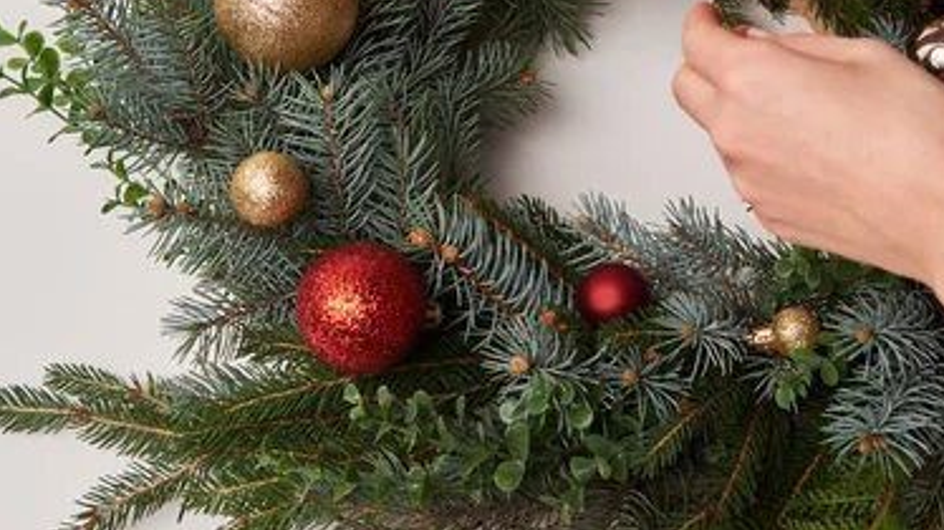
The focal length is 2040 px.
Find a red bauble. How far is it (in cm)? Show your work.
Location: (362, 309)
Opposite edges: (301, 336), (420, 281)
Apparent size = sqrt((420 - 301)^2 + (336 - 281)^2) = 131 px
True size ≈ 6.2 cm
Depth = focal length * true size / apparent size = 2040 * 6.2 / 131 = 96.5 cm
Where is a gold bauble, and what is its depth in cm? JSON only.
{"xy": [286, 1], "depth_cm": 100.8}
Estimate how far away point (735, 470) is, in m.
0.958
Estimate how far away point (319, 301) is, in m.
0.958
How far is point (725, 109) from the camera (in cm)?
90.4
